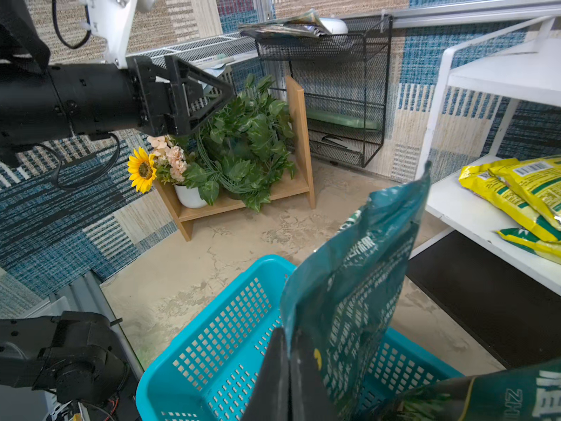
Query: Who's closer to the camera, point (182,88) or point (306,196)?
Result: point (182,88)
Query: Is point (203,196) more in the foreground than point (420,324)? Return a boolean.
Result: false
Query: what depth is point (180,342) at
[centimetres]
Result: 34.6
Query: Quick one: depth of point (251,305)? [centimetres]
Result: 42.1
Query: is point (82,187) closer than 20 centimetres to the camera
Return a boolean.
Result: false
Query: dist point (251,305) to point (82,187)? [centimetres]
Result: 47.6
